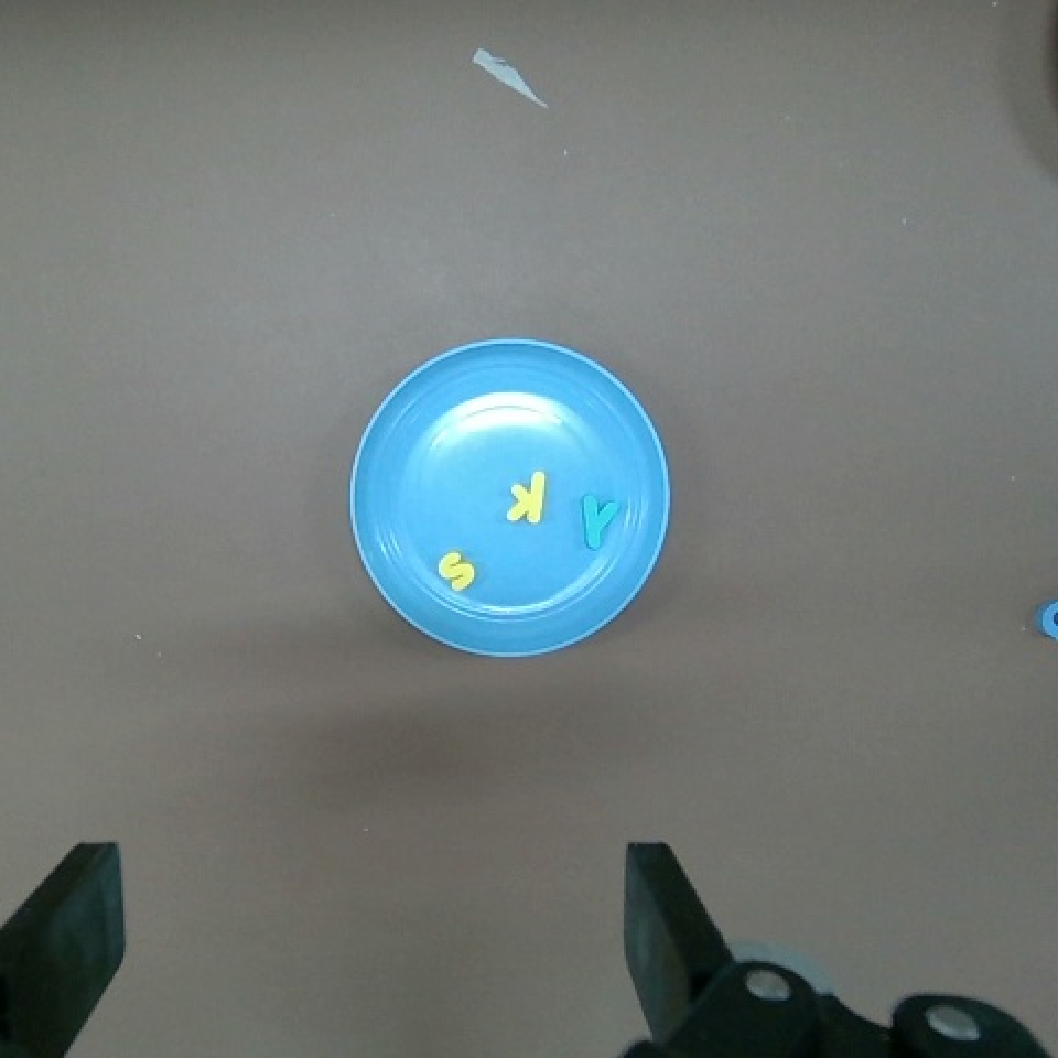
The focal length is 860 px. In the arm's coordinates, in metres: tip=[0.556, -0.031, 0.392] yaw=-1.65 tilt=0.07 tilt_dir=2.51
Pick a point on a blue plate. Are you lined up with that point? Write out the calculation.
Blue plate: at (508, 486)
Going straight down, the gripper lands at: (438, 543)
Offset right in the picture ≈ 0.045 m
Offset up in the picture ≈ 0.037 m
Picture right, in the arm's axes = (cos(yaw), sin(yaw)) = (cos(-1.65), sin(-1.65)) = (-0.079, -0.997)
Picture up, in the arm's axes = (-sin(yaw), cos(yaw)) = (0.997, -0.079)
Move = offset right * picture right + offset up * picture up = 0.045 * (-0.079, -0.997) + 0.037 * (0.997, -0.079) = (0.033, -0.048) m
Goal = tip + move = (0.556, -0.031) + (0.033, -0.048) = (0.589, -0.079) m
Distance to move = sqrt(0.033^2 + (-0.048)^2) = 0.058 m
Lined up (within 0.02 m)? 0.058 >= 0.02, so no
